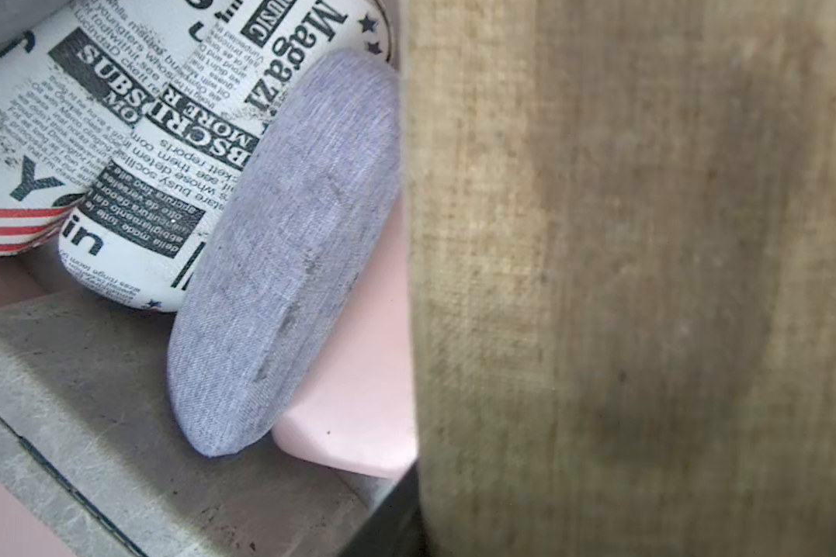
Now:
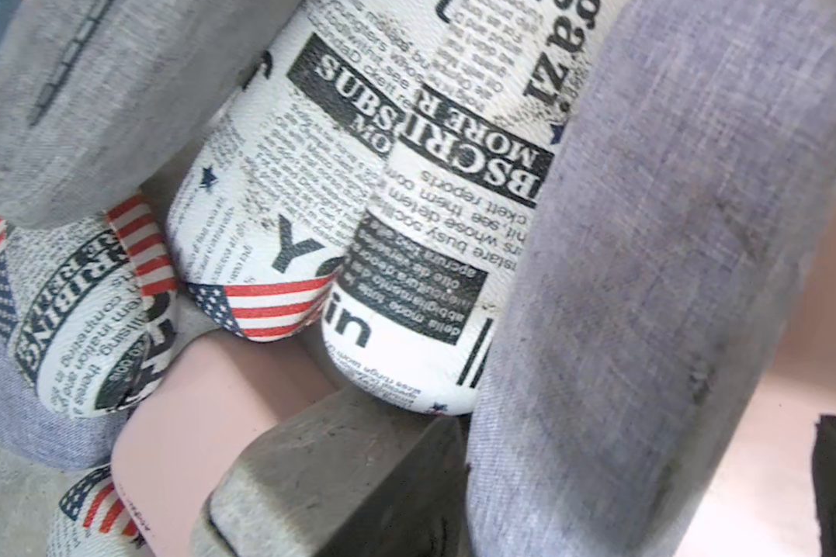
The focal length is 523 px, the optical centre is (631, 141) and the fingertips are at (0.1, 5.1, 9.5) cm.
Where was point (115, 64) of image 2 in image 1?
out of view
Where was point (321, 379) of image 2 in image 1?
[39, 290]
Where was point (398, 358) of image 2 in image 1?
[124, 264]
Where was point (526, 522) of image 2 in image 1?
[206, 351]
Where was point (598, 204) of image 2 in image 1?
[274, 172]
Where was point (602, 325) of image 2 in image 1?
[265, 235]
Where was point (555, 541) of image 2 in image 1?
[222, 356]
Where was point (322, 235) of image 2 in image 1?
[64, 175]
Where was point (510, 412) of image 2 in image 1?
[205, 291]
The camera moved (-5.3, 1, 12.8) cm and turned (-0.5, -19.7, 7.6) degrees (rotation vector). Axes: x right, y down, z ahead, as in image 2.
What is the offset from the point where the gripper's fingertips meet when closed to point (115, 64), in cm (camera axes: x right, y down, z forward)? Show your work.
Match in image 1: out of view, so can't triangulate
Estimated depth ≈ 13.1 cm
Right of the camera = (x - centre x) · depth / focal length = (115 - 631) · 13.1 / 523 = -12.9 cm
Down from the camera = (y - centre y) · depth / focal length = (64 - 141) · 13.1 / 523 = -1.9 cm
Offset = (right, down, depth) - fingertips = (-12.9, -1.9, 13.1) - (0.1, 5.1, 9.5) = (-13.0, -7.0, 3.6) cm
Would closing now pinch that exact spot? no
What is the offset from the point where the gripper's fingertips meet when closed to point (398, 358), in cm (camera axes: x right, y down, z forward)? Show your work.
Match in image 1: (124, 264)
Lens distortion: small
Without the rotation = (124, 264) rotated by (0.5, 19.7, -7.6) degrees = (409, 276)
Disparity in y = 276 - 358 = -82 px
Pixels from centre = 276 - 141 = 135 px
Depth = (focal length · move down - pixels from centre · move ahead) / disparity = (523 · 1 - 135 · 12.8) / (-82) = (523 - 1728) / (-82) = -1205 / (-82) = 14.7 cm
Right of the camera ≈ -6.6 cm
Down from the camera ≈ 5.7 cm
Offset = (right, down, depth) - fingertips = (-6.6, 5.7, 14.7) - (0.1, 5.1, 9.5) = (-6.7, 0.6, 5.2) cm
Would closing now pinch that exact spot? no
